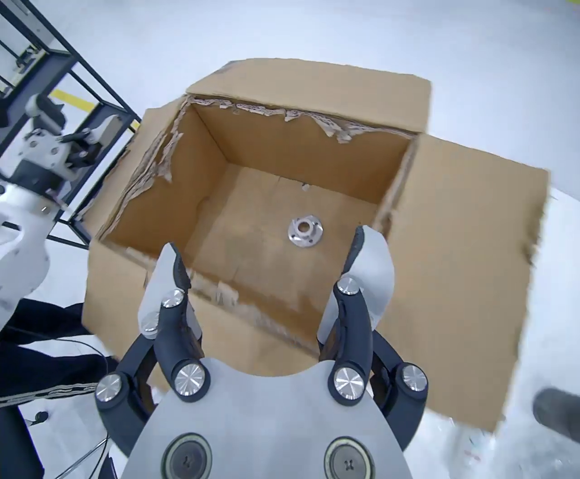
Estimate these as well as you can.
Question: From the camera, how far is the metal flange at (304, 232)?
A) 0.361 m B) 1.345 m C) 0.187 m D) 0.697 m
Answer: A)

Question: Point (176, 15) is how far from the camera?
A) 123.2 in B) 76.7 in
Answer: B)

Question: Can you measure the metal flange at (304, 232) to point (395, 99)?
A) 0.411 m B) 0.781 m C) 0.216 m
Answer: C)

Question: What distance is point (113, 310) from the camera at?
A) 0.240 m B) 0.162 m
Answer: A)

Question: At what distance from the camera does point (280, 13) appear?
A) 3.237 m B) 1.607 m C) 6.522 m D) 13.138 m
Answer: B)

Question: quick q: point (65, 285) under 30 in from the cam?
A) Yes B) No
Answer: B)

